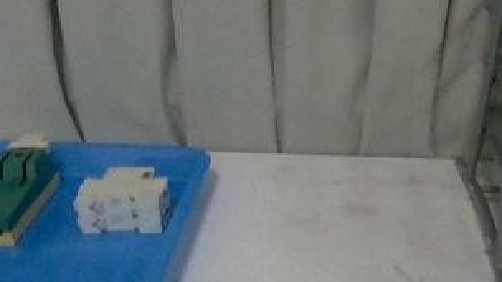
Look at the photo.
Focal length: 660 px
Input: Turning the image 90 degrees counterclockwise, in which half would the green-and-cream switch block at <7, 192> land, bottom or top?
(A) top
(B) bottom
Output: (B)
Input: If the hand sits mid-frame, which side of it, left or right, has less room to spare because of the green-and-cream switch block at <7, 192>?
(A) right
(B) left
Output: (B)
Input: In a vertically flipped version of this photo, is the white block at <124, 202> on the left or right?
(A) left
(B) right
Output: (A)
